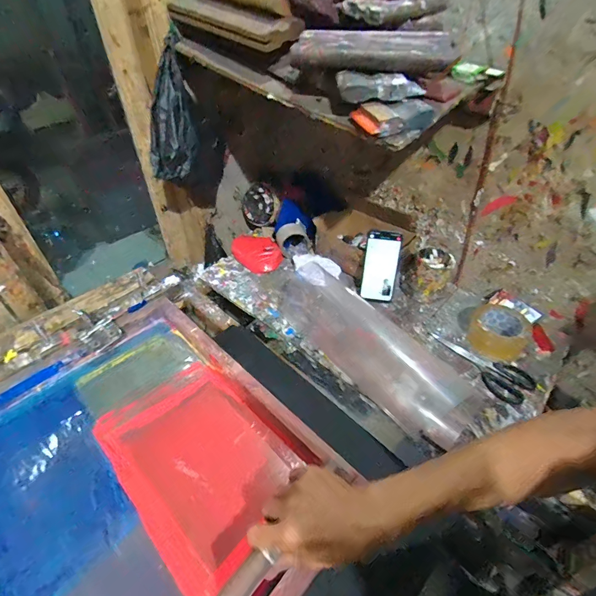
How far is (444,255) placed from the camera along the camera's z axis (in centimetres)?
75.9

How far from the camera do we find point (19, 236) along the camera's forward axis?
2.308 feet

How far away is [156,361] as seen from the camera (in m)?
0.647

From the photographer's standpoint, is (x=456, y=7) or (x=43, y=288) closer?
(x=456, y=7)

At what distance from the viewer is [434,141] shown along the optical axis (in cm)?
69.3

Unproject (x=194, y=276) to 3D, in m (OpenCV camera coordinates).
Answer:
(-0.262, -0.054, 0.846)

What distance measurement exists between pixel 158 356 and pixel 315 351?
31.0 cm

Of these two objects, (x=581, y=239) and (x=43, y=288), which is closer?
(x=581, y=239)

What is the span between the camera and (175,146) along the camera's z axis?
2.258 feet

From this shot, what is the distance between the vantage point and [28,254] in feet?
2.375

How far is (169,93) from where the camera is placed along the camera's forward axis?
0.669 meters

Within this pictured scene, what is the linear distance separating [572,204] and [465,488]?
0.549 metres

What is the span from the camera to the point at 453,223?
0.756m

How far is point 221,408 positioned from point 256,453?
4.06 inches

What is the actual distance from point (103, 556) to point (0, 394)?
13.35 inches

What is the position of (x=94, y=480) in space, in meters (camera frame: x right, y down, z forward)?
(-0.298, 0.268, 0.488)

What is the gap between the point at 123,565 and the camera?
417mm

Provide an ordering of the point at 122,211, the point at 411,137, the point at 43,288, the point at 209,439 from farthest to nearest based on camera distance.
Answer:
the point at 122,211 → the point at 43,288 → the point at 209,439 → the point at 411,137

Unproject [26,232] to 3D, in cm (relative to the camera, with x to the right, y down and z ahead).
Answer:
(-59.0, -14.3, 72.4)

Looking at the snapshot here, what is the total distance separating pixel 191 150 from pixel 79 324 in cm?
44.8

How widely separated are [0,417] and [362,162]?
2.888 ft

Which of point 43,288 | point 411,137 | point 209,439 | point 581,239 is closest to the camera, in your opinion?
point 411,137

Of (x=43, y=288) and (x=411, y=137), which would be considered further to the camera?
(x=43, y=288)
